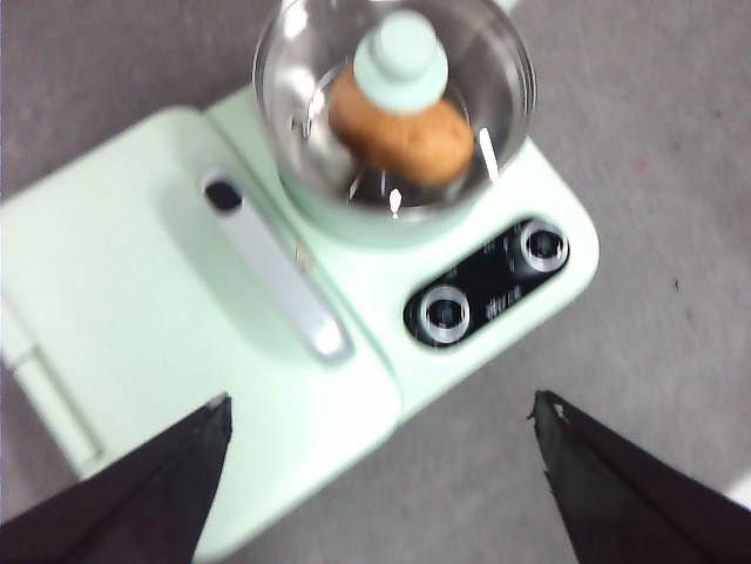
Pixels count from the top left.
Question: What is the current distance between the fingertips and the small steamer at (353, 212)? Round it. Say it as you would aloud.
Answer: eighteen centimetres

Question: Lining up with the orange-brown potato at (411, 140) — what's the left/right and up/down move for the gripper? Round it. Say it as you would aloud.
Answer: one centimetre to the right, four centimetres up

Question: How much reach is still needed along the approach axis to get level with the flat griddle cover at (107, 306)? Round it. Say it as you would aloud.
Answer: nineteen centimetres

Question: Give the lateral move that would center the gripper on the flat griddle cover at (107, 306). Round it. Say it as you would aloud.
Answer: seventeen centimetres to the left

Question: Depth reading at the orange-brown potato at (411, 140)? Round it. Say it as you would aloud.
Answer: thirty centimetres

